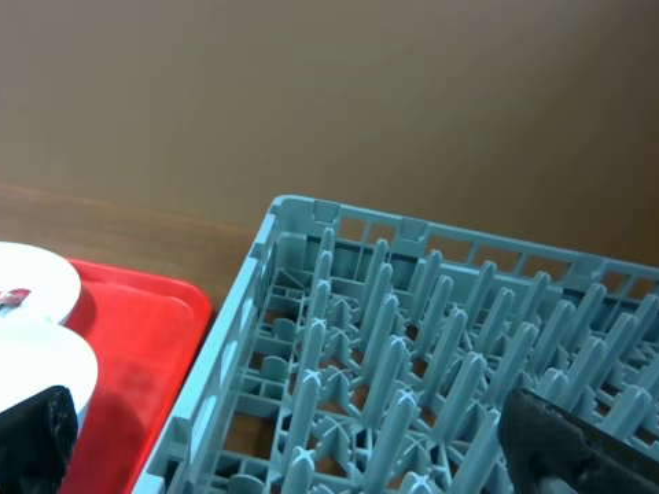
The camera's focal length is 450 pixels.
Relative to the camera, the spot at <175, 48> sits at a depth of 0.52 meters.
The nearer to the camera, of the spot at <72, 235> and the spot at <298, 184>, is the spot at <72, 235>.
The 3D distance between the spot at <175, 48> and the spot at <298, 184> comes to 0.22 meters.
The depth at the spot at <212, 133> is 0.56 meters.
distance from the spot at <40, 93> to the spot at <212, 133> is roughly 0.23 meters
